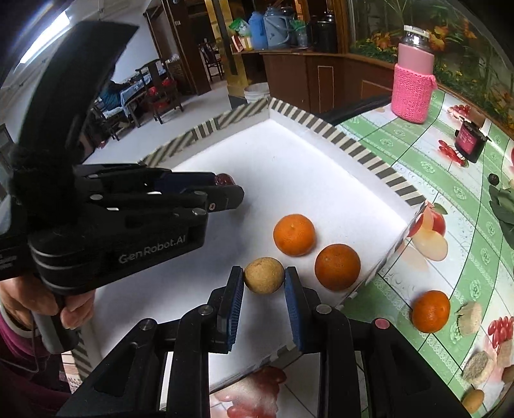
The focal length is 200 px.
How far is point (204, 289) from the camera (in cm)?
14.2
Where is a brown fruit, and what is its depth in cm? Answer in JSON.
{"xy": [338, 263], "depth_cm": 11.5}
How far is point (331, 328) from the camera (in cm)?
6.5
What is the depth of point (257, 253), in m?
0.153
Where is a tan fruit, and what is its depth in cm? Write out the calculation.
Pixel: (263, 273)
Opposite edges: (264, 257), (264, 294)
Apparent size = 294 - 257 = 37 px
Actual size ~ 2.2 cm
Depth = focal length * actual size / apparent size = 200 * 2.2 / 37 = 11.9 cm
